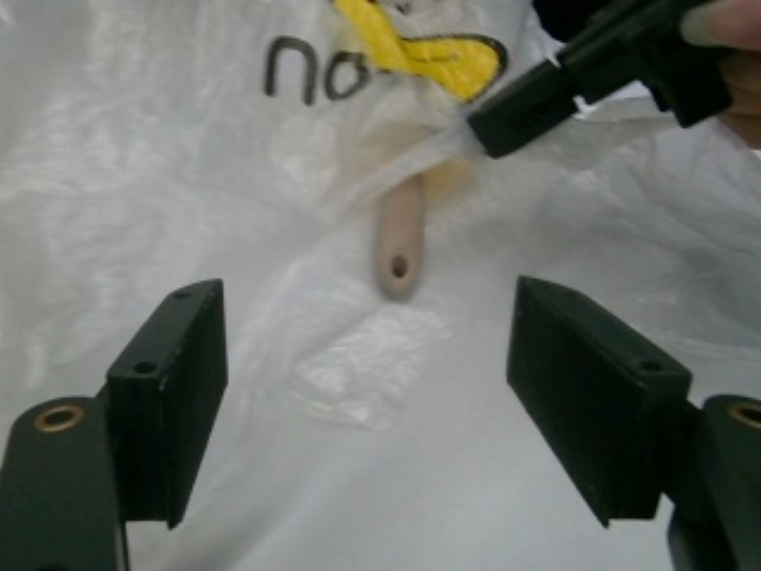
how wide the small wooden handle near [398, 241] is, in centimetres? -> 2.3 centimetres
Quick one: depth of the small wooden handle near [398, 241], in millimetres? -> 245 millimetres
